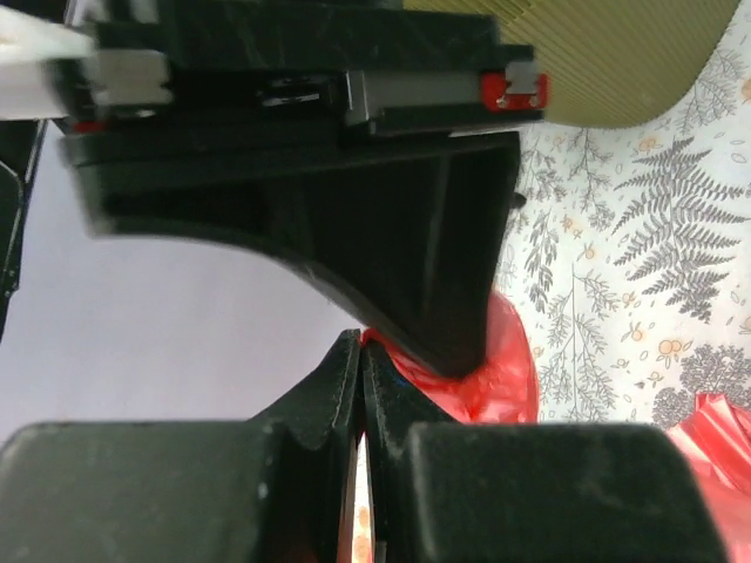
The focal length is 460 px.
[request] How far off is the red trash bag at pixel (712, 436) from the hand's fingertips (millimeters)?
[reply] Something like 326 mm.
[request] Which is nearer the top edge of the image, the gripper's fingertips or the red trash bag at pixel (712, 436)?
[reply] The gripper's fingertips are nearer the top of the image than the red trash bag at pixel (712, 436).
